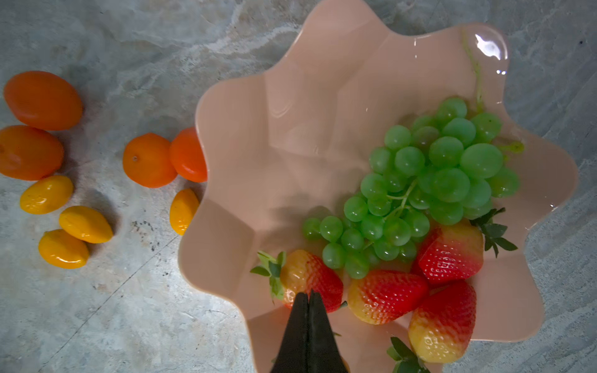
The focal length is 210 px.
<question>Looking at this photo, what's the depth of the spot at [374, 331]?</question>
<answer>roughly 0.171 m</answer>
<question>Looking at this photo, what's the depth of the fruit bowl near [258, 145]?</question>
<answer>roughly 0.162 m</answer>
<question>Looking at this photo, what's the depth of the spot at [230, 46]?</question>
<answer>roughly 0.188 m</answer>
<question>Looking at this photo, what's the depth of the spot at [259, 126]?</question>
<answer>roughly 0.154 m</answer>
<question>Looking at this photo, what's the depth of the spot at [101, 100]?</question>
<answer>roughly 0.189 m</answer>
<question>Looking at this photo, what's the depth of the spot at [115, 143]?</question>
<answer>roughly 0.192 m</answer>
